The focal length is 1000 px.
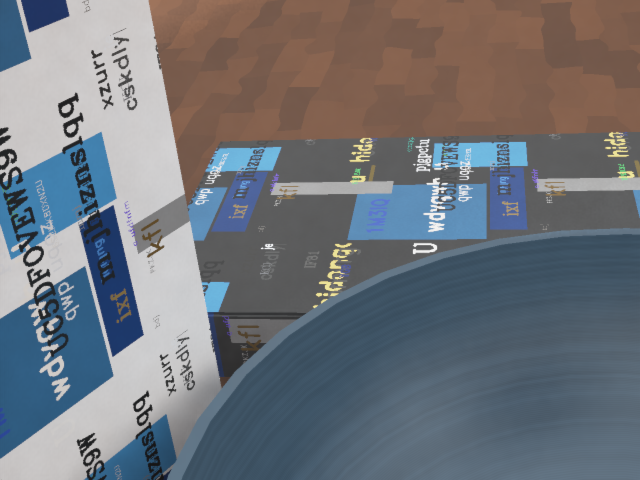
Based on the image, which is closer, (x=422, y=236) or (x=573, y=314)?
(x=573, y=314)

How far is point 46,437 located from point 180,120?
32.9cm

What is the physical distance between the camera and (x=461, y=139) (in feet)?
1.33

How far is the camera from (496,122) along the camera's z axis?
47.6 centimetres

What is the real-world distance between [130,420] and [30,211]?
0.192 feet

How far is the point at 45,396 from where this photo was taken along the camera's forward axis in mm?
197

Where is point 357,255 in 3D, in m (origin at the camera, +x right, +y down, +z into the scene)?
(0.013, 0.005, 0.339)

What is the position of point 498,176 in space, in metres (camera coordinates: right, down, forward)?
(0.067, -0.024, 0.377)

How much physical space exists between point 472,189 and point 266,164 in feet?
0.28

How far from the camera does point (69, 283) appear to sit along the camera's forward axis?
194 millimetres

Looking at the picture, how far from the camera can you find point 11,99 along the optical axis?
172 mm

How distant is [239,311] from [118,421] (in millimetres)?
105

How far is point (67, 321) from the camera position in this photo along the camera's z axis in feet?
0.64

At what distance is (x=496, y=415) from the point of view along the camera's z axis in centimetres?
26.7

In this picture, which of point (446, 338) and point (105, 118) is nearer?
point (105, 118)

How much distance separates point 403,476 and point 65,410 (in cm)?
9.4

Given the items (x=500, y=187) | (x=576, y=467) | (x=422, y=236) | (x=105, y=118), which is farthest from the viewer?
(x=500, y=187)

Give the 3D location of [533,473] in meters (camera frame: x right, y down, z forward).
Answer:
(0.056, 0.062, 0.264)

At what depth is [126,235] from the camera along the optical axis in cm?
20.3

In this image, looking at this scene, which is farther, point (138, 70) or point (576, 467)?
point (576, 467)

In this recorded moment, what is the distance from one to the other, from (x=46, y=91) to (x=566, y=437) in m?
0.17

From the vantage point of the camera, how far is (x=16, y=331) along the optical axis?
0.19 meters

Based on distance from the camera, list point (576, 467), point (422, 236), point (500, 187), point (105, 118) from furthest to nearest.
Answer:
point (500, 187), point (422, 236), point (576, 467), point (105, 118)
